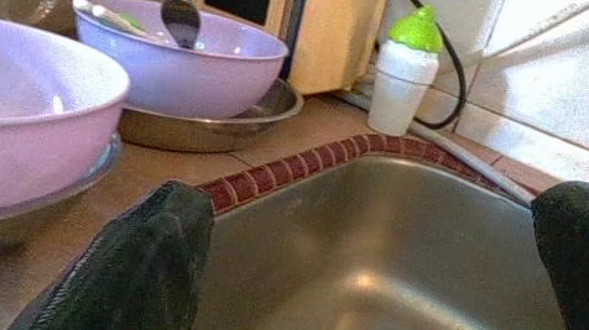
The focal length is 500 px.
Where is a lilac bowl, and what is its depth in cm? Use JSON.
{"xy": [215, 80], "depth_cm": 30.0}
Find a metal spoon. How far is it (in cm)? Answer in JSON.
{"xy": [180, 15], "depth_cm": 32.3}
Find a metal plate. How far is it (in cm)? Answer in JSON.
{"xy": [157, 130], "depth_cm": 28.8}
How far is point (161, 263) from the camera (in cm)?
7.2
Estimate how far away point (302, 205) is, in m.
0.361
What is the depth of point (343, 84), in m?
0.473
